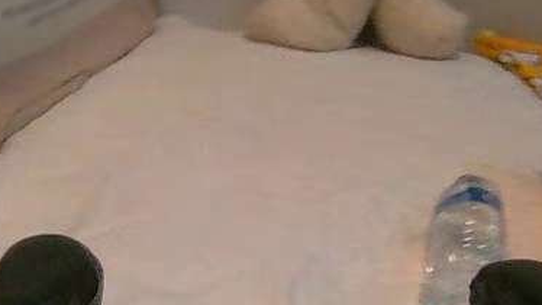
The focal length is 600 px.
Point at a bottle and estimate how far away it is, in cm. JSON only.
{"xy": [463, 244], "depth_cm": 50.6}
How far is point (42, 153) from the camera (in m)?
0.665
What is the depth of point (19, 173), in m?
0.613
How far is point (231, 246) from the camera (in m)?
0.524
